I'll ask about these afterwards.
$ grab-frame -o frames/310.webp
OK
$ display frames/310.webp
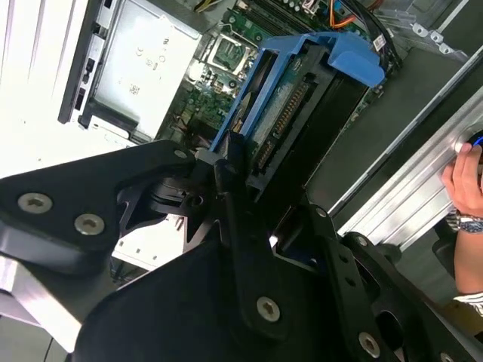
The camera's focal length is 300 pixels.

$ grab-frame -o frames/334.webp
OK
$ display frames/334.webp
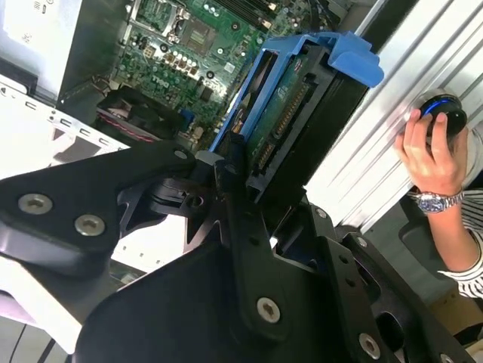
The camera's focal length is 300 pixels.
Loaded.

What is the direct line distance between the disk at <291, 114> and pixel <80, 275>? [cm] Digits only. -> 8.7
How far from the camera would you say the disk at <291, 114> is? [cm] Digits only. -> 11.5
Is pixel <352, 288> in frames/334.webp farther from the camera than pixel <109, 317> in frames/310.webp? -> yep
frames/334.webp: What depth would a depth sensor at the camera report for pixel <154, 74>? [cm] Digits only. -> 44.5
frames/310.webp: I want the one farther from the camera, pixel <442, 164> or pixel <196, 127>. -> pixel <442, 164>
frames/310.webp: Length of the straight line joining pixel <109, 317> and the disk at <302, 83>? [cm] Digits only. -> 9.5
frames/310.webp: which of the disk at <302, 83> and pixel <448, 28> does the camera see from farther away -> pixel <448, 28>
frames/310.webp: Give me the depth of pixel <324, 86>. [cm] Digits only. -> 10.7
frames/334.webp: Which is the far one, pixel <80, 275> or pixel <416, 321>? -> pixel <416, 321>
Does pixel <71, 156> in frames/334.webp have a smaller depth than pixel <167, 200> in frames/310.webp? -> nope
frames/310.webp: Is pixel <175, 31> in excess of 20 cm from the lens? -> yep
